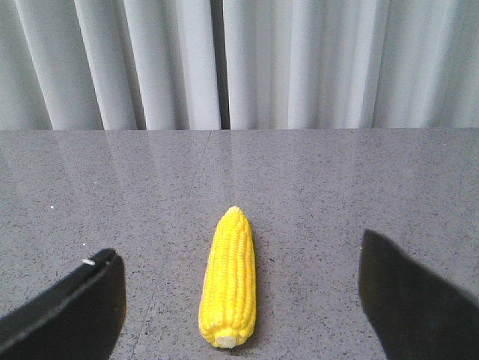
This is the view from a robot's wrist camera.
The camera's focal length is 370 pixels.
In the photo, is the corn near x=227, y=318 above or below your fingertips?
below
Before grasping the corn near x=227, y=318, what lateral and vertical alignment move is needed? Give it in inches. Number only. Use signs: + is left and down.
+0, +6
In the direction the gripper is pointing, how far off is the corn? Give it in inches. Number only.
6
